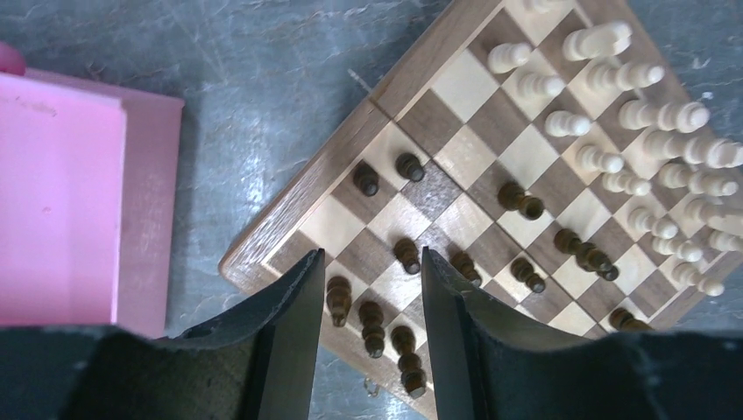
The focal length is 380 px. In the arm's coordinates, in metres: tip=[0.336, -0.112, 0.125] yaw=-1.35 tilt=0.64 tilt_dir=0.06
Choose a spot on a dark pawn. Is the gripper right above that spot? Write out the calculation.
Dark pawn: at (408, 166)
Where the gripper would land: (357, 206)
Gap right in the picture ≈ 0.027 m
Gap up in the picture ≈ 0.027 m
Picture right, in the arm's axes = (cos(yaw), sin(yaw)) = (cos(-1.35), sin(-1.35)) = (0.219, -0.976)
Picture up, in the arm's axes = (-sin(yaw), cos(yaw)) = (0.976, 0.219)
Move = gap right * picture right + gap up * picture up = 0.027 * (0.219, -0.976) + 0.027 * (0.976, 0.219) = (0.032, -0.020) m
Goal = tip + move = (0.336, -0.112) + (0.032, -0.020) = (0.368, -0.132) m
Length of the move = sqrt(0.032^2 + (-0.020)^2) = 0.038 m
Lined up (within 0.02 m)? 0.038 >= 0.02, so no
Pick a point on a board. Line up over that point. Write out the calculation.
Board: at (442, 113)
Where the gripper would land: (357, 206)
Gap right in the picture ≈ 0.051 m
Gap up in the picture ≈ 0.055 m
Picture right, in the arm's axes = (cos(yaw), sin(yaw)) = (cos(-1.35), sin(-1.35)) = (0.219, -0.976)
Picture up, in the arm's axes = (-sin(yaw), cos(yaw)) = (0.976, 0.219)
Move = gap right * picture right + gap up * picture up = 0.051 * (0.219, -0.976) + 0.055 * (0.976, 0.219) = (0.065, -0.038) m
Goal = tip + move = (0.336, -0.112) + (0.065, -0.038) = (0.401, -0.150) m
Length of the move = sqrt(0.065^2 + (-0.038)^2) = 0.075 m
Lined up before the move (within 0.02 m)? 0.075 >= 0.02, so no
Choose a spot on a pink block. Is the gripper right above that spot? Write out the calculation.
Pink block: at (88, 131)
Where the gripper would land: (357, 206)
Gap right in the picture ≈ -0.158 m
Gap up in the picture ≈ 0.045 m
Picture right, in the arm's axes = (cos(yaw), sin(yaw)) = (cos(-1.35), sin(-1.35)) = (0.219, -0.976)
Picture up, in the arm's axes = (-sin(yaw), cos(yaw)) = (0.976, 0.219)
Move = gap right * picture right + gap up * picture up = -0.158 * (0.219, -0.976) + 0.045 * (0.976, 0.219) = (0.009, 0.164) m
Goal = tip + move = (0.336, -0.112) + (0.009, 0.164) = (0.345, 0.052) m
Length of the move = sqrt(0.009^2 + 0.164^2) = 0.164 m
Lined up (within 0.02 m)? 0.164 >= 0.02, so no
